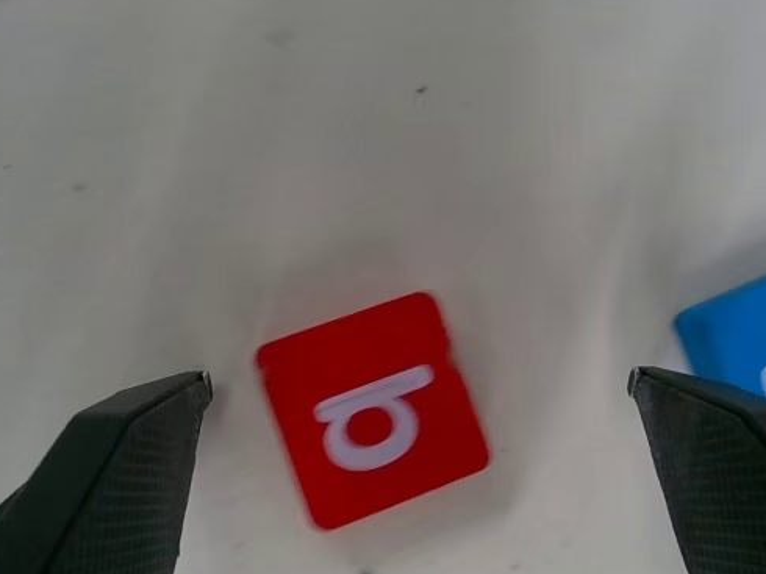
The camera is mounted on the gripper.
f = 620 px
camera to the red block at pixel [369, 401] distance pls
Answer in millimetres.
99 mm
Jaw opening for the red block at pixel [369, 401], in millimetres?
30 mm
